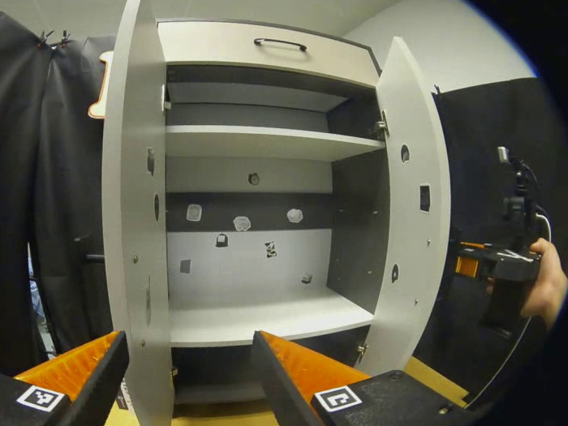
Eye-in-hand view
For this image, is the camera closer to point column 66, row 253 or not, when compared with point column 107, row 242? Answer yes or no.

No

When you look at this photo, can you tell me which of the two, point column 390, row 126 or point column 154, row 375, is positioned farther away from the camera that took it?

point column 390, row 126

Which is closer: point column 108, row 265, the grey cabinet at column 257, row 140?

Looks like point column 108, row 265.

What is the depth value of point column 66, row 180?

Its depth is about 572 mm.

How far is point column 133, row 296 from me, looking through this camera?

Somewhere near 170 mm.

